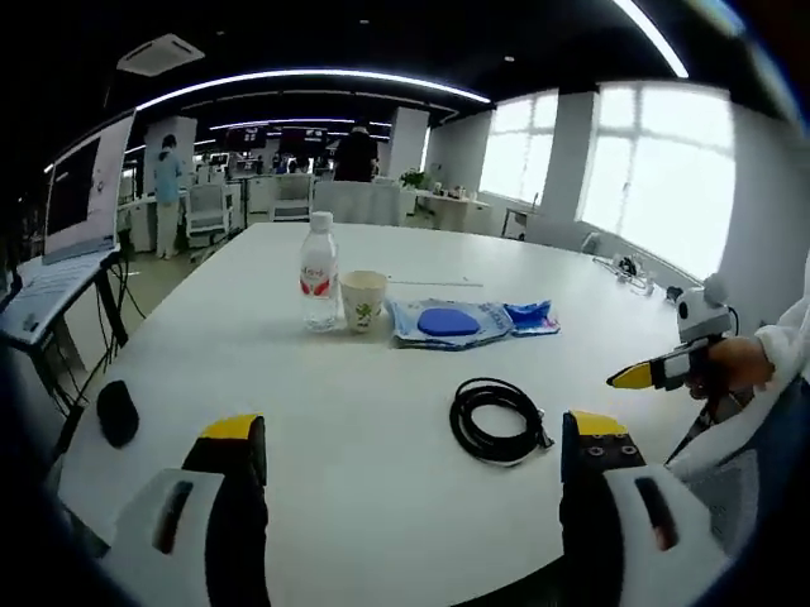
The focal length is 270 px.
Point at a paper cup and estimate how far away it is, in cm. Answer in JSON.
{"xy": [361, 301], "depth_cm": 37.2}
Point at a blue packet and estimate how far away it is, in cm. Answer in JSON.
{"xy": [532, 318], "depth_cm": 50.3}
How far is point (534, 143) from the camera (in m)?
3.01
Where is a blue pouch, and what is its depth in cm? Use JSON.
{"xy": [447, 321], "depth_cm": 44.7}
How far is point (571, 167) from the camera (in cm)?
238.8
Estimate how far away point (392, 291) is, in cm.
55.4
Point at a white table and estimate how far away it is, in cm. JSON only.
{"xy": [380, 506], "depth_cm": 17.6}
